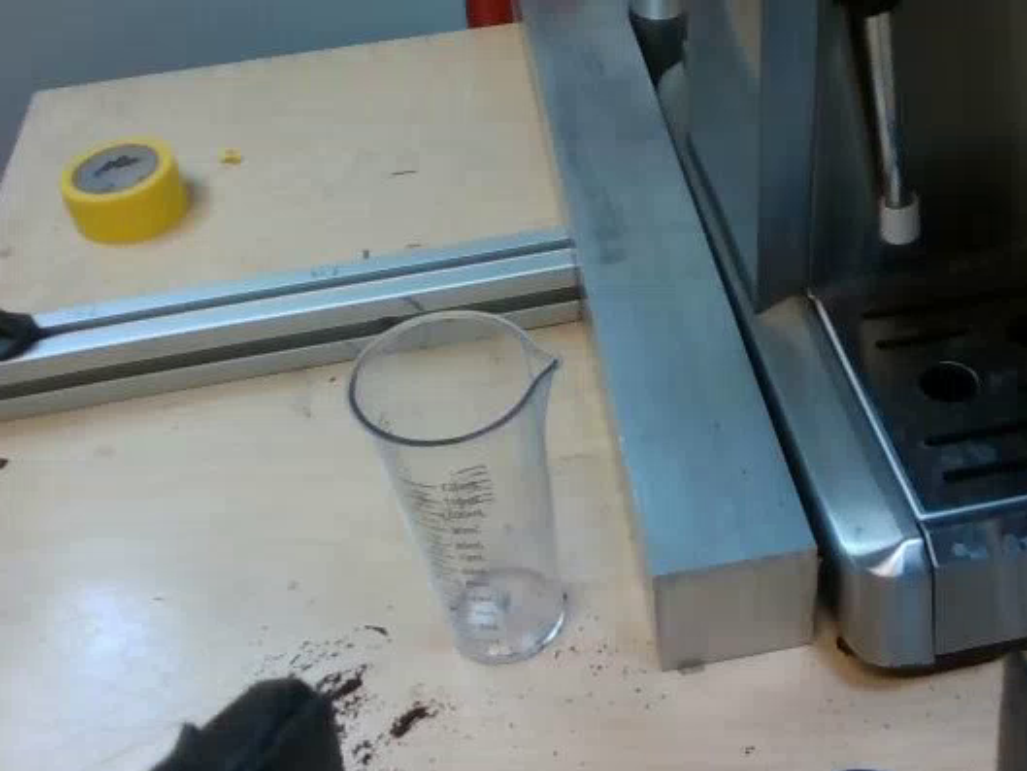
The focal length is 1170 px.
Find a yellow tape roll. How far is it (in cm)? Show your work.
Pixel: (125, 189)
Edges: (70, 213), (179, 173)
Apparent size = sqrt((179 - 70)^2 + (213 - 173)^2) = 116 px
Real size ≈ 5.3 cm
Distance from the camera = focal length * real size / apparent size = 1170 * 5.3 / 116 = 53.5 cm
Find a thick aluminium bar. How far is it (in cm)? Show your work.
Pixel: (680, 369)
Edges: (592, 338), (730, 308)
Apparent size = sqrt((730 - 592)^2 + (338 - 308)^2) = 141 px
Real size ≈ 5.1 cm
Distance from the camera = focal length * real size / apparent size = 1170 * 5.1 / 141 = 42.3 cm
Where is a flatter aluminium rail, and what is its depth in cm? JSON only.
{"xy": [292, 311], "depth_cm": 48.2}
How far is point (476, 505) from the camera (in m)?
0.329
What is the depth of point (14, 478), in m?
0.466
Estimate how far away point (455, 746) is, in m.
0.372
